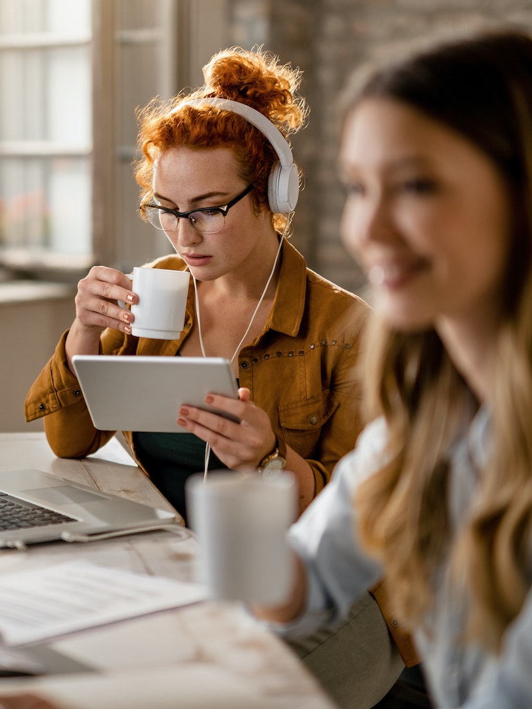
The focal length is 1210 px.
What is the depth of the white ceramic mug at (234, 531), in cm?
105.2
